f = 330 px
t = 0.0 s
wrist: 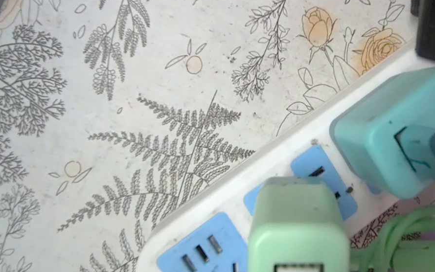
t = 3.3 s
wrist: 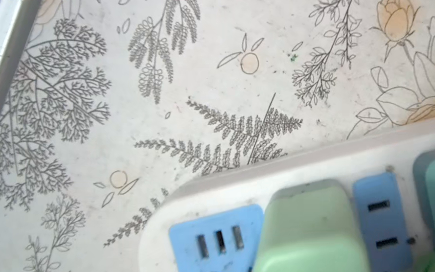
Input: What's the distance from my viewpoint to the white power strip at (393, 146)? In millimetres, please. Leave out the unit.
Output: 104
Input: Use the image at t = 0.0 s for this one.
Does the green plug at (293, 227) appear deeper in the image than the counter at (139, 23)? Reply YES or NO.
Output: NO
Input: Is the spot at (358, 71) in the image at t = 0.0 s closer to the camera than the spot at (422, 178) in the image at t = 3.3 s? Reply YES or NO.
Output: NO
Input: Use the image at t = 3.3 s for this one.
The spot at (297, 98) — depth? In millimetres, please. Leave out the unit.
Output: 138
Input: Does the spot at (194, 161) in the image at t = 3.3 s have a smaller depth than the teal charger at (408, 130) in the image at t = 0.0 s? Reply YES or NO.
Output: NO
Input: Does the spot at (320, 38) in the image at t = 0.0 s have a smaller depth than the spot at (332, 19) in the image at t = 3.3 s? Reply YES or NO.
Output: NO
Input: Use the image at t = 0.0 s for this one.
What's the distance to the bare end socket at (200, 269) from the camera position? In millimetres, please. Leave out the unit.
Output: 146
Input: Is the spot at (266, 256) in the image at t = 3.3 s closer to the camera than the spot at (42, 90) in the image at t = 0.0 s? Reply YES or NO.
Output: YES
